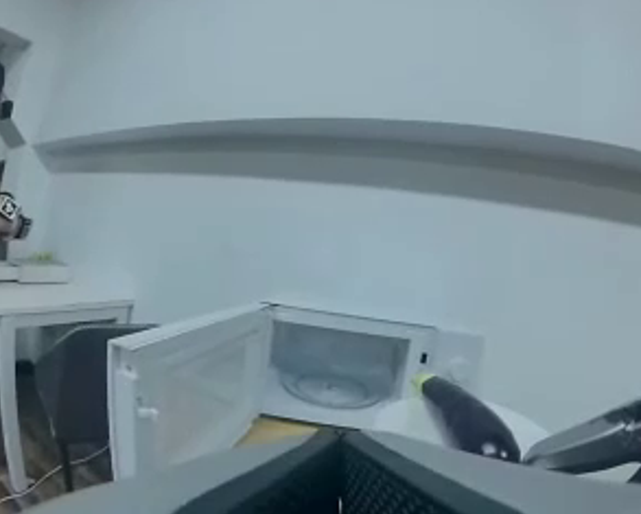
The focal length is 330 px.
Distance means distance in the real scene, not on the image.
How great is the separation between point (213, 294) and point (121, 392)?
0.95 meters

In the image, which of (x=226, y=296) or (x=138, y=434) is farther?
(x=226, y=296)

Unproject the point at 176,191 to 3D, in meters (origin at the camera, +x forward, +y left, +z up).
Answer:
(1.333, 0.609, 0.280)

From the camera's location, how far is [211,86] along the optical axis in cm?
109.5

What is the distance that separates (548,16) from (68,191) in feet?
7.69

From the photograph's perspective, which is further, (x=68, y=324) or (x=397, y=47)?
(x=68, y=324)

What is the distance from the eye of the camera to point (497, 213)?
87.6 cm

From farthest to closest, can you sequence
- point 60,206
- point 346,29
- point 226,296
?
point 60,206, point 226,296, point 346,29

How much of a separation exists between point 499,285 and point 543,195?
29.3 centimetres

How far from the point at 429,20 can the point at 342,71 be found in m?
0.30

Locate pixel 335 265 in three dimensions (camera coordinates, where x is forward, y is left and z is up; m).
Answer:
(1.048, -0.049, -0.028)

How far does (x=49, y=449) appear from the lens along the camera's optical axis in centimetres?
118.2

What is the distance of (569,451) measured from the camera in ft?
0.54

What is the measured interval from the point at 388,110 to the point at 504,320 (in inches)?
26.45

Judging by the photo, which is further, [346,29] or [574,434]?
[346,29]

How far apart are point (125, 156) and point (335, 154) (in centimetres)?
110.4

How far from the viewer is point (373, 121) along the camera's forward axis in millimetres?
885

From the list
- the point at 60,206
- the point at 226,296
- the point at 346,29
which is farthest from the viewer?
the point at 60,206

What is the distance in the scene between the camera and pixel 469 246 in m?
0.90

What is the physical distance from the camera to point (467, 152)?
91.8 cm

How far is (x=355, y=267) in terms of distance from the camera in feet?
3.36

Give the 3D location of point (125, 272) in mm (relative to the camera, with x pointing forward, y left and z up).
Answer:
(1425, 907, -64)

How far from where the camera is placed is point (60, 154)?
173.5 cm
